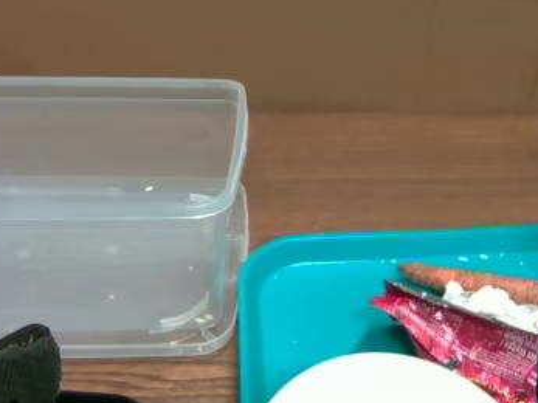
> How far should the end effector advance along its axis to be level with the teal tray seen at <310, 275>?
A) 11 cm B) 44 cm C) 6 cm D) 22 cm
D
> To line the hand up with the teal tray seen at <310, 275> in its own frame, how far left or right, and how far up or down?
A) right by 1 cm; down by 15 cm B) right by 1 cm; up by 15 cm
A
